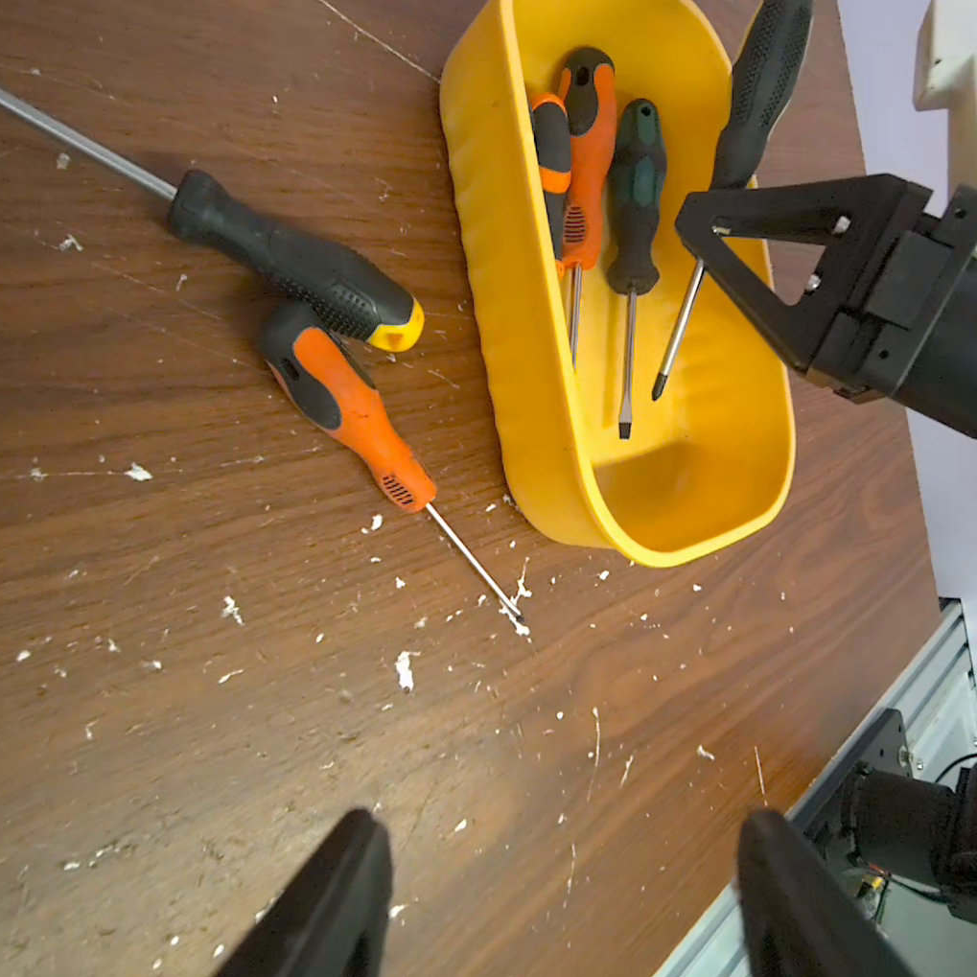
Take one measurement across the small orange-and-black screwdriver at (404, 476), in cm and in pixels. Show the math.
Actual span ≈ 15.5 cm
Opposite edges: (270, 317), (521, 615)
Span in pixels = √((521 - 270)² + (615 - 317)²) = 390 px
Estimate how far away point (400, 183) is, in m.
0.28
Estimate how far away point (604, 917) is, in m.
0.31
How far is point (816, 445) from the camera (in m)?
0.51
